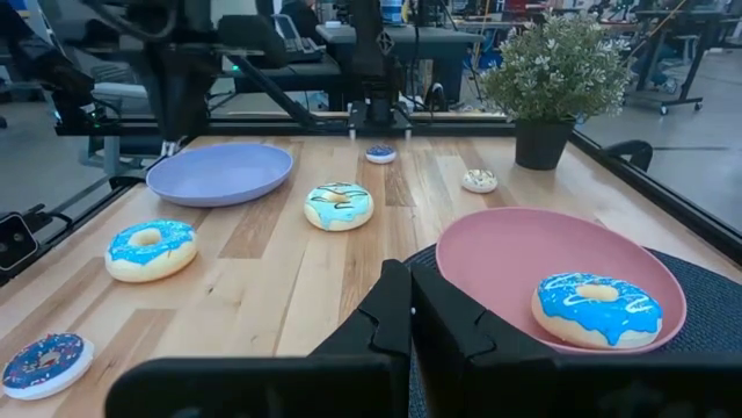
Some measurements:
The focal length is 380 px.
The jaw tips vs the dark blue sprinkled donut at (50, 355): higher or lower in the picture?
In the picture, the jaw tips appear higher than the dark blue sprinkled donut at (50, 355).
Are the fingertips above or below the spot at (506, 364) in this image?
The fingertips appear above the spot at (506, 364) in the image.
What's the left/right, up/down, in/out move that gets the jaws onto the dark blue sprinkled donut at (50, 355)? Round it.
It needs 23 centimetres to the left, 13 centimetres down and 11 centimetres forward.
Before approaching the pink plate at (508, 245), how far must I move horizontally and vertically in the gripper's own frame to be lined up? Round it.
The alignment correction needed for the pink plate at (508, 245) in the gripper's own frame is 13 centimetres to the right and 11 centimetres down.
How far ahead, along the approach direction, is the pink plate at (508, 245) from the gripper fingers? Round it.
The pink plate at (508, 245): 25 centimetres.
